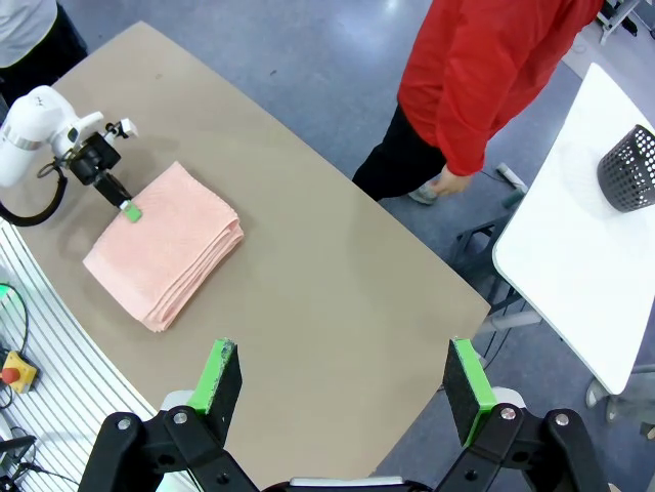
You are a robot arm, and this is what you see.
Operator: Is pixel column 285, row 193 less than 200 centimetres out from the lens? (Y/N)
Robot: Y
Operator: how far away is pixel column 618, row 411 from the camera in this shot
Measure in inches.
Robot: 62.8 inches
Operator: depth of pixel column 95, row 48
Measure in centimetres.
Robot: 180.7 centimetres
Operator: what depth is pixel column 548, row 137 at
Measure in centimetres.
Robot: 215.5 centimetres
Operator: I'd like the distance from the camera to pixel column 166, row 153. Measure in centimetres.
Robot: 72.7 centimetres
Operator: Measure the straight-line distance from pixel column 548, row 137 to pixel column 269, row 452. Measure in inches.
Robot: 99.4 inches
